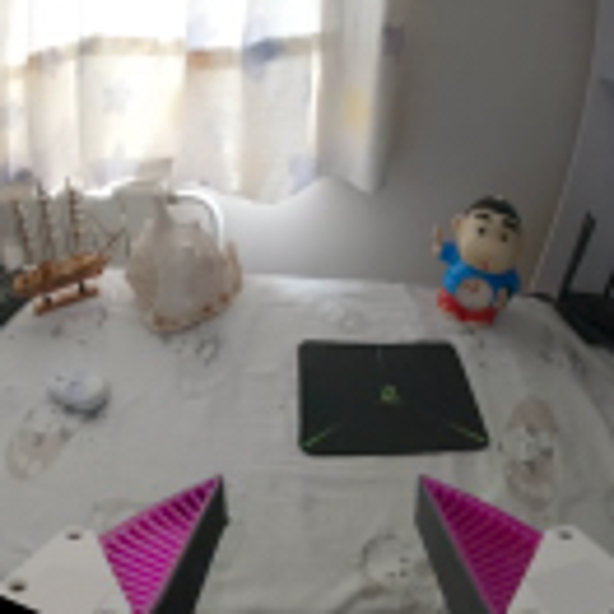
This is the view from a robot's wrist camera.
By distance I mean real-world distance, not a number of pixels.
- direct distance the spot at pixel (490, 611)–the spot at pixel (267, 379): 50 centimeters.
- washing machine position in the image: Not visible.
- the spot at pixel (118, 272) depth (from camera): 74 centimeters.
